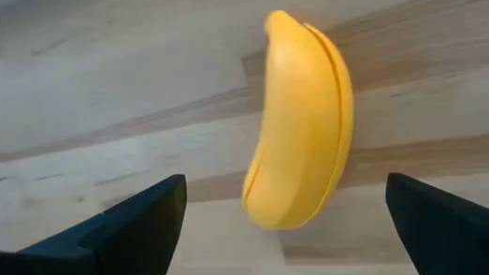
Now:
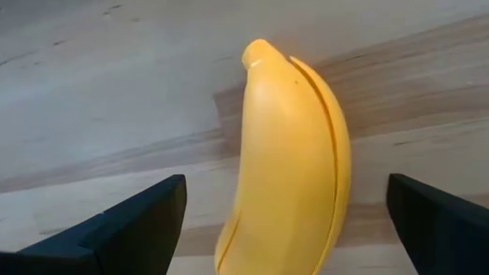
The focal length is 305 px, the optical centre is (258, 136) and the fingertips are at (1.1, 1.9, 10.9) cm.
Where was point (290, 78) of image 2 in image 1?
[304, 41]
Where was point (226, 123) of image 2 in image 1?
[252, 82]
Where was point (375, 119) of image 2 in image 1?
[376, 74]
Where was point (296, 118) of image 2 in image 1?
[308, 77]
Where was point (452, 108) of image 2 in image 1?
[439, 63]
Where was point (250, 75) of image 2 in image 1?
[270, 40]
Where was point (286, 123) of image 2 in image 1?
[299, 82]
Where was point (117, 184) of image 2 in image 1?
[159, 139]
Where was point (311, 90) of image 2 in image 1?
[322, 51]
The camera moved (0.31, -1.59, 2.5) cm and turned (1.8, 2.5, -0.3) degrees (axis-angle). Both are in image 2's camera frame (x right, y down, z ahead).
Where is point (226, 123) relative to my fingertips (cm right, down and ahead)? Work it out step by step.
Same point in image 1: (252, 82)
Lens distortion: small
With the camera's turn undone = (252, 82) rotated by (-1.8, -2.5, 0.3) degrees = (239, 92)
Parallax in y = 92 − 123 = -31 px
Pixels from centre = 92 − 136 = -44 px
Depth = (focal length × move down − pixels from centre × move ahead) / parallax = (305 × (-1.59) − (-44) × 2.5) / (-31) = (-484.95 − (-110)) / (-31) = -374.95 / (-31) = 12.1 cm
Right of the camera = (x − centre x) × depth / focal length = (226 − 258) × 12.1 / 305 = -1.3 cm
Down from the camera = (y − centre y) × depth / focal length = (123 − 136) × 12.1 / 305 = -0.5 cm
Offset = (right, down, depth) − fingertips = (-1.3, -0.5, 12.1) − (1.1, 1.9, 10.9) = (-2.4, -2.4, 1.2) cm
Between the fingers? no
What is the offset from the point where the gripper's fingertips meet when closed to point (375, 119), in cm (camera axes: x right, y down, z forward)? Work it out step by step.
Same point in image 1: (376, 74)
Lens distortion: small
With the camera's turn undone = (376, 74) rotated by (-1.8, -2.5, 0.3) degrees = (361, 85)
Parallax in y = 85 − 119 = -34 px
Pixels from centre = 85 − 136 = -51 px
Depth = (focal length × move down − pixels from centre × move ahead) / parallax = (305 × (-1.59) − (-51) × 2.5) / (-34) = (-484.95 − (-127.5)) / (-34) = -357.45 / (-34) = 10.5 cm
Right of the camera = (x − centre x) × depth / focal length = (375 − 258) × 10.5 / 305 = 4.0 cm
Down from the camera = (y − centre y) × depth / focal length = (119 − 136) × 10.5 / 305 = -0.6 cm
Offset = (right, down, depth) − fingertips = (4.0, -0.6, 10.5) − (1.1, 1.9, 10.9) = (2.9, -2.5, -0.4) cm
Between the fingers? no
